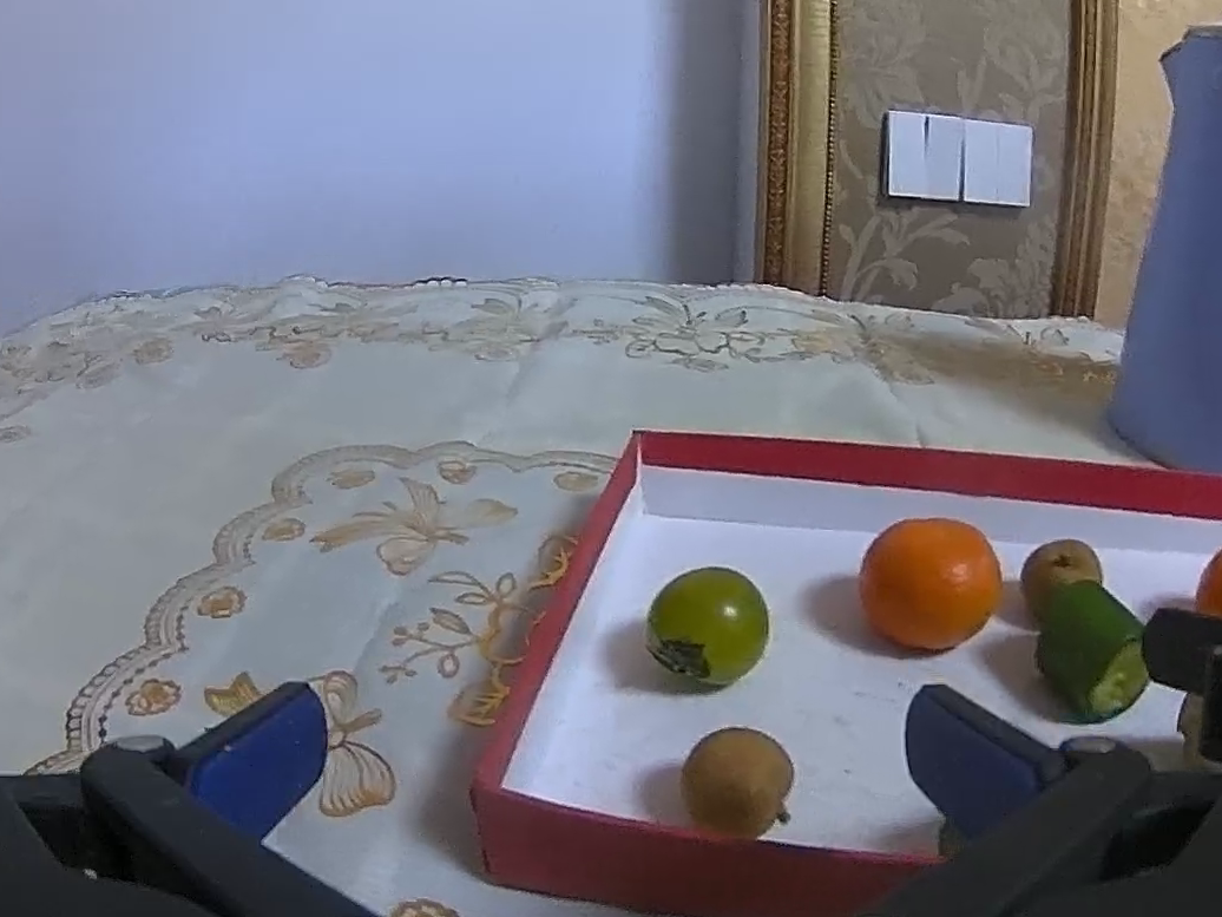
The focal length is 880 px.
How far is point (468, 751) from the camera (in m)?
0.23
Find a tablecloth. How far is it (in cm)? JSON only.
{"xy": [56, 488], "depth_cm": 36.9}
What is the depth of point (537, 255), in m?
0.95
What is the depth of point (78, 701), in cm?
23.5
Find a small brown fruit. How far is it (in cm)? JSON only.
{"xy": [736, 779], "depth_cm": 18.9}
